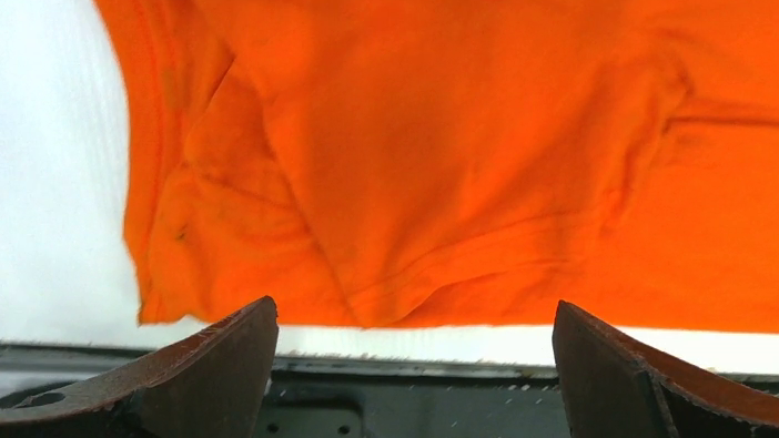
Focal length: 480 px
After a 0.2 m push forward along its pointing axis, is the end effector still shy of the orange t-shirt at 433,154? No.
